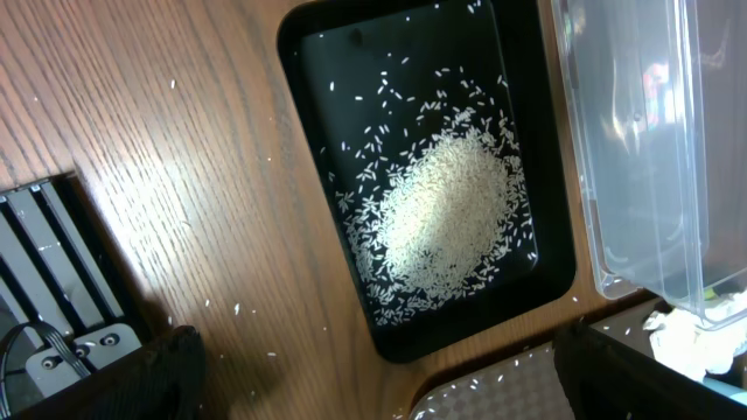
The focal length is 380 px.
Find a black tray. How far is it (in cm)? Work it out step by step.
Pixel: (364, 29)
Edges: (326, 192), (554, 118)
Span in the image = √((554 − 326)² + (192 − 118)²) = 240 px
Physical span ≈ 18.9 cm
Distance from the camera = focal length × physical span ÷ span in the image = 380 × 18.9 ÷ 240 = 29.9 cm
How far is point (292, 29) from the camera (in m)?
0.263
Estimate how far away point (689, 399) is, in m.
0.058
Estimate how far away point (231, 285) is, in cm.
30.1
